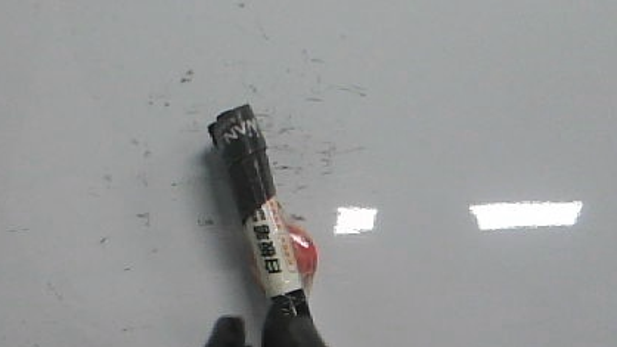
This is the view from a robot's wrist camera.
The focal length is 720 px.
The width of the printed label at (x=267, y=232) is 0.6 inches.
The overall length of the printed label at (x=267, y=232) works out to 1.4 inches.
